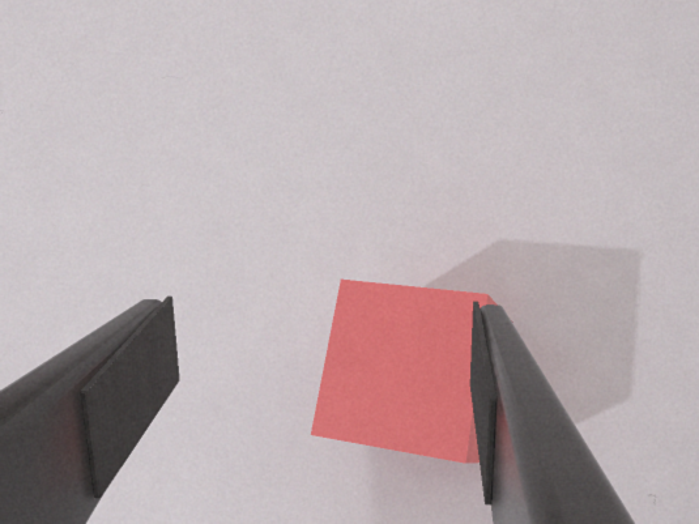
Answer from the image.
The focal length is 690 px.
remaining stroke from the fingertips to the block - 80 mm.
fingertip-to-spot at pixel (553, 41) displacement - 72 mm right, 45 mm up and 188 mm forward.
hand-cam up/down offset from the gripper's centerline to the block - 49 mm down.
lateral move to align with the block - 11 mm right.
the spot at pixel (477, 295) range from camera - 213 mm.
